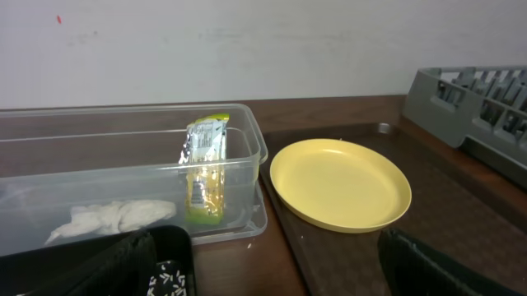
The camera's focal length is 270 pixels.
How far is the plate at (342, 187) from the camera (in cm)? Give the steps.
Physical size ≈ 18.0 cm
Edges: (271, 166), (409, 205)
Apparent size = √((409 − 271)² + (205 − 166)²) = 143 px
Depth = focal length × physical size ÷ apparent size = 270 × 18.0 ÷ 143 = 34.0 cm
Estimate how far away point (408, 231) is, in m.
0.31
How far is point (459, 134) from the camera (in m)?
0.47
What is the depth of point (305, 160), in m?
0.41
